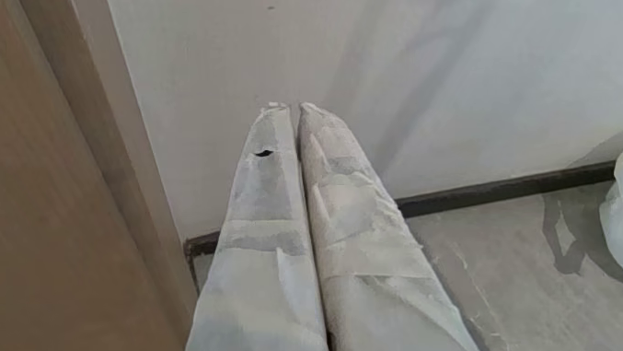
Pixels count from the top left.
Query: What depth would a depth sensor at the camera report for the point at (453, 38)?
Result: 52 centimeters
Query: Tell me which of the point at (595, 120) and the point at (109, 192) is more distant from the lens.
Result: the point at (595, 120)
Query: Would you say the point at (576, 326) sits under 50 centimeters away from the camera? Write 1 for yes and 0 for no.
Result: 0
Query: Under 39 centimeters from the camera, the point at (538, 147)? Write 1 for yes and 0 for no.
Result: 0
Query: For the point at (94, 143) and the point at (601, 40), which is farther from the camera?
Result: the point at (601, 40)
